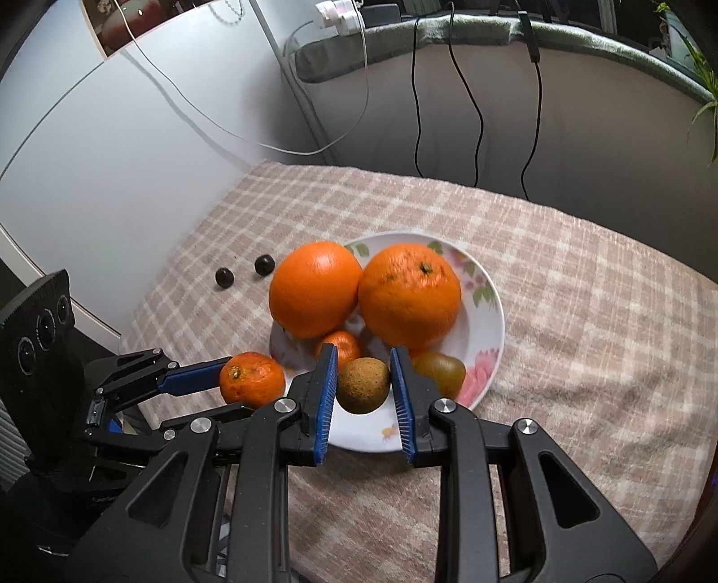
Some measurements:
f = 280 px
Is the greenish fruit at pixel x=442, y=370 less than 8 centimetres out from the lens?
no
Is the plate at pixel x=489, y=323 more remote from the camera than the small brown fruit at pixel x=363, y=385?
yes
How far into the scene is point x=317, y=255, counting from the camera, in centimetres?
18.7 centimetres
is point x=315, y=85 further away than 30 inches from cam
no
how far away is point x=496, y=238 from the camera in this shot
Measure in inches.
9.5 inches
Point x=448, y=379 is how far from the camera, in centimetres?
14.3 centimetres
